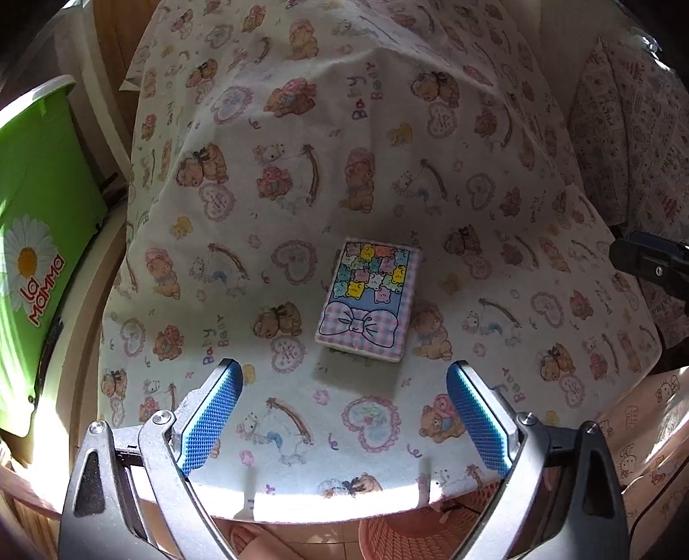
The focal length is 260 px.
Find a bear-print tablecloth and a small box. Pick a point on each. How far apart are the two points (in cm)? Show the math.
Bear-print tablecloth: pixel (301, 172), depth: about 16.1 cm
Small box: pixel (368, 301), depth: about 15.5 cm
Difference in the image plane: about 9.4 cm
Depth difference = 16.1 - 15.5 = 0.6 cm
Straight-line distance = sqrt(difference in the image plane^2 + depth difference^2) = sqrt(9.4^2 + 0.6^2) = 9.4 cm
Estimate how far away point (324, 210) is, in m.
0.179
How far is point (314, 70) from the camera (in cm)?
12.6
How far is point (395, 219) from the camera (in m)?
0.196
